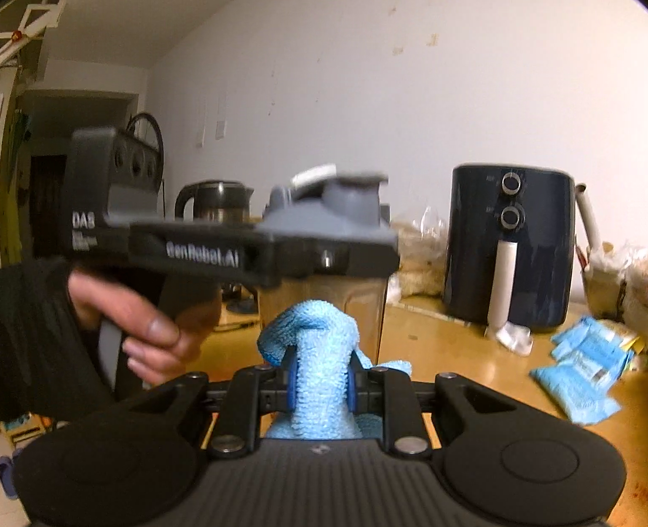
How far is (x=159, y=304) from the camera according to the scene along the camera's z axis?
0.17 meters

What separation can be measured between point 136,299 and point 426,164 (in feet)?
3.20

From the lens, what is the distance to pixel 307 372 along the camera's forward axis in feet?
0.34

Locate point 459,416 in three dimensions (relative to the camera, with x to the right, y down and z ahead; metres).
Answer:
(0.032, 0.035, 0.062)

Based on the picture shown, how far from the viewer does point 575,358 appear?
30.9 centimetres

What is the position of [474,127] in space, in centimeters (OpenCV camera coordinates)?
(47.0, -42.9, 83.6)

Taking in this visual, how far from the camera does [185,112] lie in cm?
181.1

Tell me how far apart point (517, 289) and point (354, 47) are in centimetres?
109.2

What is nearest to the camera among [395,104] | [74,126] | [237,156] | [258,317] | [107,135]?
[107,135]

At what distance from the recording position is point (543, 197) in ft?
1.37

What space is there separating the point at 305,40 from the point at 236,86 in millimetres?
493

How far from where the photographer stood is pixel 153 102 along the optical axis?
7.022 ft

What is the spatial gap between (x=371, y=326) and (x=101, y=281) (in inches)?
6.30

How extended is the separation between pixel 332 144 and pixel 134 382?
1.14 m

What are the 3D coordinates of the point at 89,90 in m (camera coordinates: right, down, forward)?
(-2.030, -1.553, 1.847)

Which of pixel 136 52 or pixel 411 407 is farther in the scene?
pixel 136 52

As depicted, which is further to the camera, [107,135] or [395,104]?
[395,104]

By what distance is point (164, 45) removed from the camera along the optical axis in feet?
6.07

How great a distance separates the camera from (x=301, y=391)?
10.1 cm

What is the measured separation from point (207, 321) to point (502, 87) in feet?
3.39

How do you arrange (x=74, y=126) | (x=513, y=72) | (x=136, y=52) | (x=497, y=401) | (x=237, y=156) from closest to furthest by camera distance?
(x=497, y=401)
(x=513, y=72)
(x=237, y=156)
(x=136, y=52)
(x=74, y=126)

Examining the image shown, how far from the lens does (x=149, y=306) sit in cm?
16.0

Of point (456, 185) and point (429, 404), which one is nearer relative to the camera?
point (429, 404)
